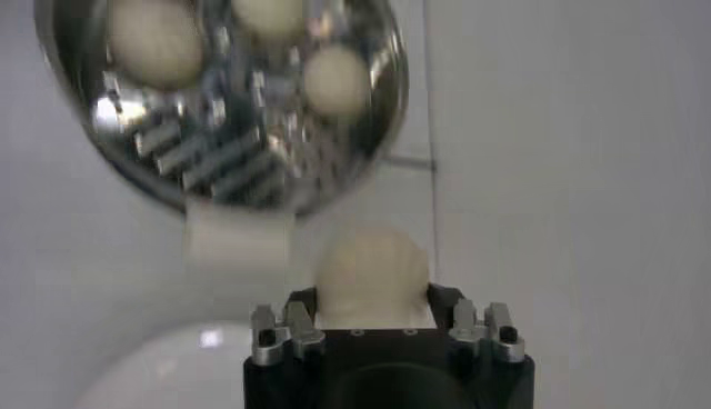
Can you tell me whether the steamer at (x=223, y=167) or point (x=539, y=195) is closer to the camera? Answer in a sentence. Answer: Between point (x=539, y=195) and the steamer at (x=223, y=167), the nearer to the camera turns out to be the steamer at (x=223, y=167).
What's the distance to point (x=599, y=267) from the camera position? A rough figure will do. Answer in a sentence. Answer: The range from the camera to point (x=599, y=267) is 38 cm.
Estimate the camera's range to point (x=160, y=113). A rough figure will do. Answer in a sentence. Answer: The image puts point (x=160, y=113) at a depth of 33 cm.
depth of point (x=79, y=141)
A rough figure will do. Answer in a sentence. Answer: From where the picture was taken, point (x=79, y=141) is about 43 cm away.
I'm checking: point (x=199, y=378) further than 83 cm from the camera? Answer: no
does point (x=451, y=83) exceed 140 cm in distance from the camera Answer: no
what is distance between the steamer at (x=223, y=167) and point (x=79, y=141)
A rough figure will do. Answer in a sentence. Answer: The direct distance between the steamer at (x=223, y=167) and point (x=79, y=141) works out to 22 cm.
